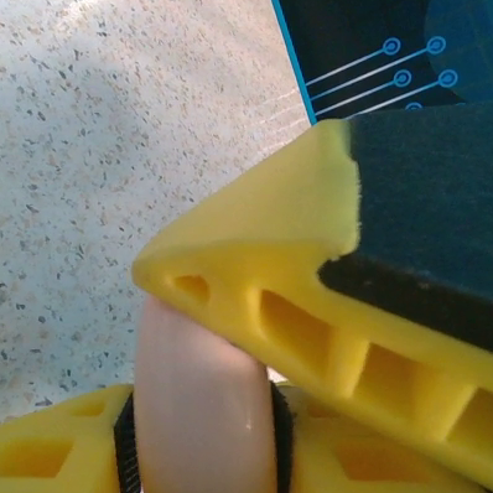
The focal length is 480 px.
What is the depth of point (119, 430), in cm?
7.1
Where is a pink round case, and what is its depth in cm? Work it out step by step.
Location: (197, 358)
Opposite edges: (135, 411), (271, 411)
Span in pixels = 271 - 135 = 136 px
Real span: about 1.9 cm
Depth = focal length * real span / span in pixels = 480 * 1.9 / 136 = 6.7 cm
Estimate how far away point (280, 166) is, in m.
0.07
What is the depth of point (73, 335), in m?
0.14
